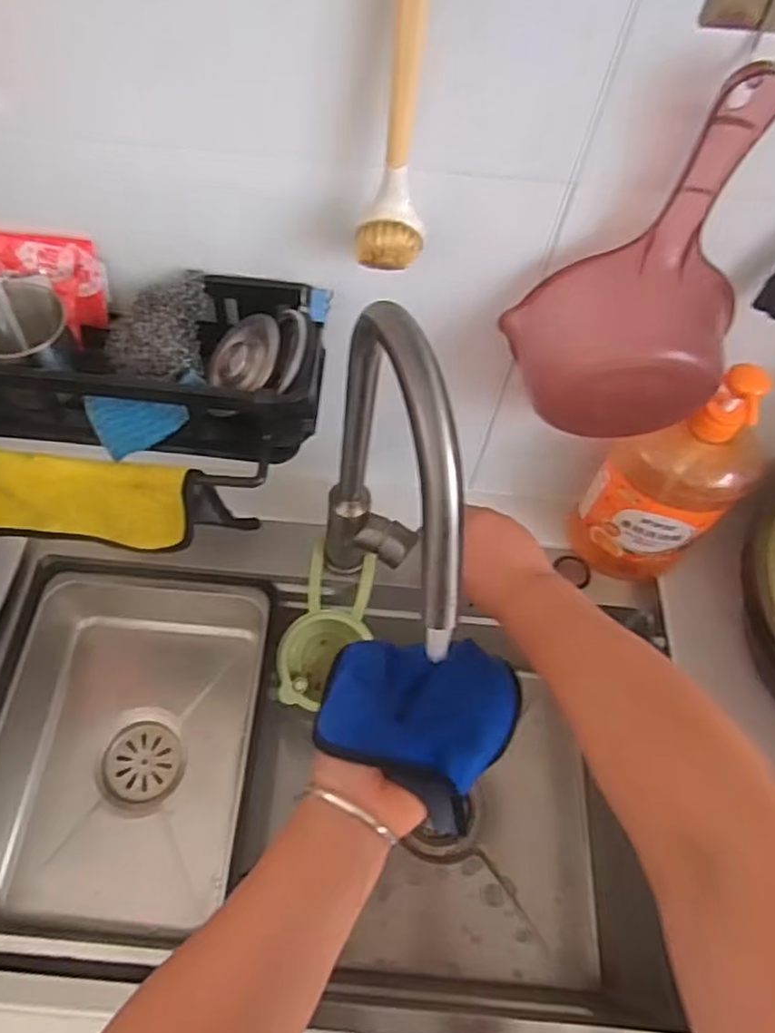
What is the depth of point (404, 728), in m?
0.464
